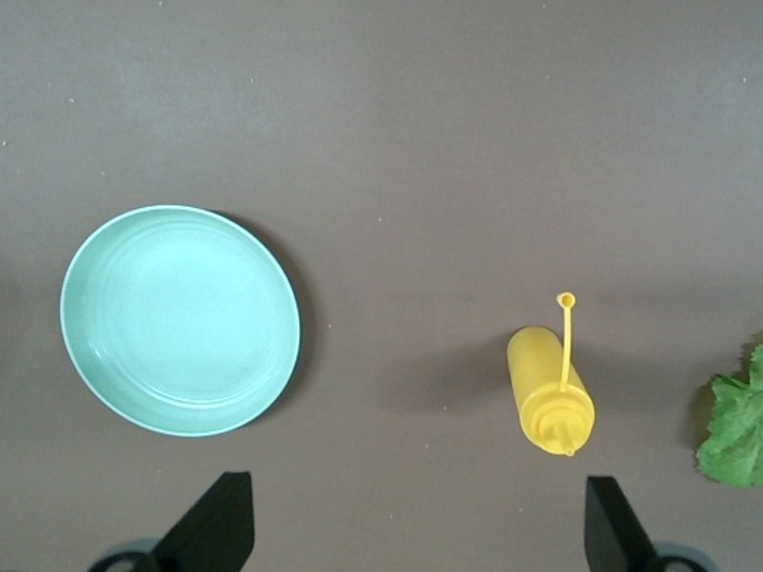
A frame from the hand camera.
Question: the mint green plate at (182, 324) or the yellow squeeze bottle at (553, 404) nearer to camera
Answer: the yellow squeeze bottle

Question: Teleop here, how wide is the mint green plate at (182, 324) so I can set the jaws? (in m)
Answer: 0.198 m

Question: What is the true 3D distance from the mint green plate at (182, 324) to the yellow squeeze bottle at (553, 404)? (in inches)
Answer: 13.0 in

